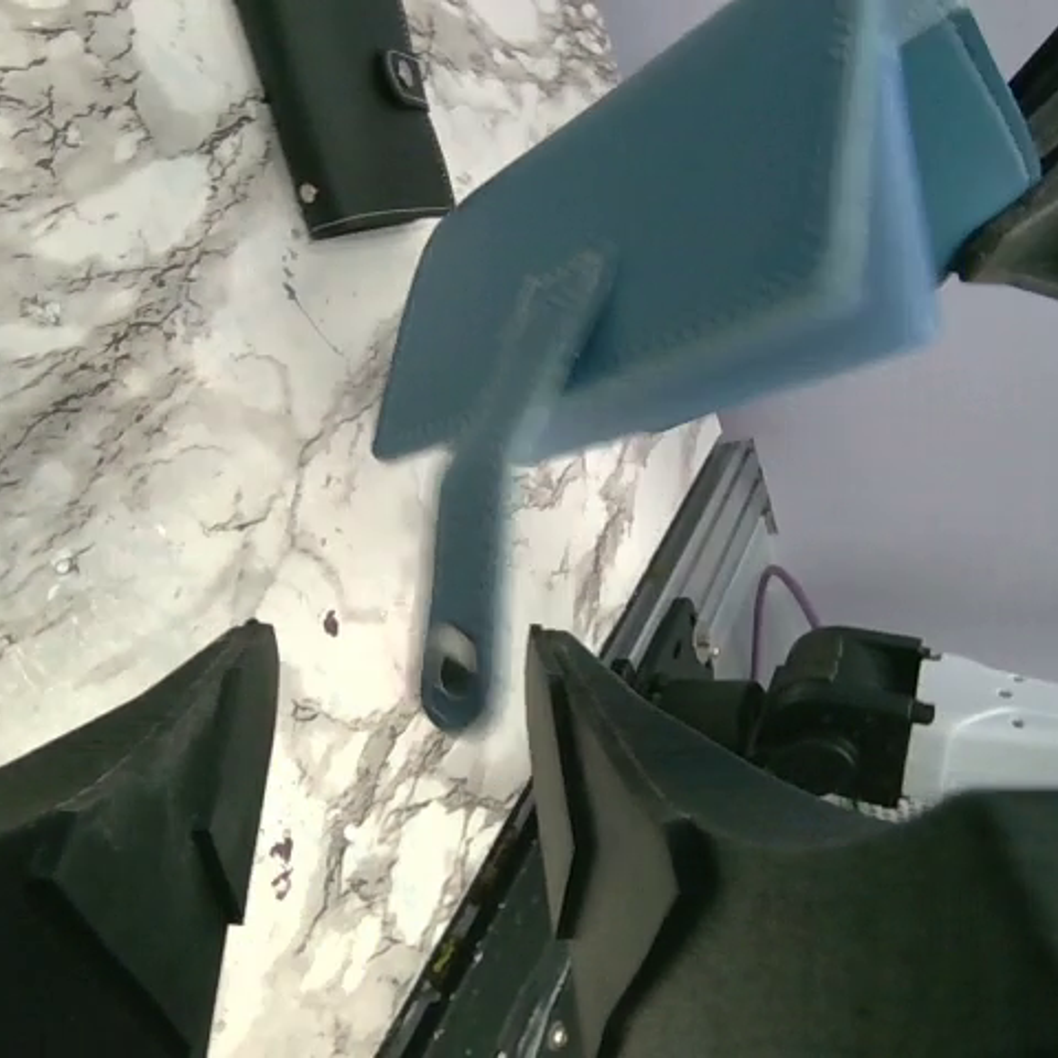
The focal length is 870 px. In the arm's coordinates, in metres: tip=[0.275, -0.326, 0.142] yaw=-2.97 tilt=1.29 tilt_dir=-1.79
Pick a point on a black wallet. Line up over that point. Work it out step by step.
Black wallet: at (336, 65)
Where the gripper would land: (26, 677)
Offset right in the image ≈ 0.074 m
Offset up in the image ≈ 0.224 m
Image right, in the arm's axes = (cos(yaw), sin(yaw)) = (cos(-2.97), sin(-2.97)) = (-0.985, -0.171)
Image up, in the arm's axes = (-sin(yaw), cos(yaw)) = (0.171, -0.985)
Move = offset right × image right + offset up × image up = 0.074 × (-0.985, -0.171) + 0.224 × (0.171, -0.985) = (-0.035, -0.233) m
Target = tip + move = (0.275, -0.326) + (-0.035, -0.233) = (0.240, -0.559) m
Distance to move = √((-0.035)² + (-0.233)²) = 0.236 m
Lined up before the move (within 0.02 m)? 0.236 ≥ 0.02, so no
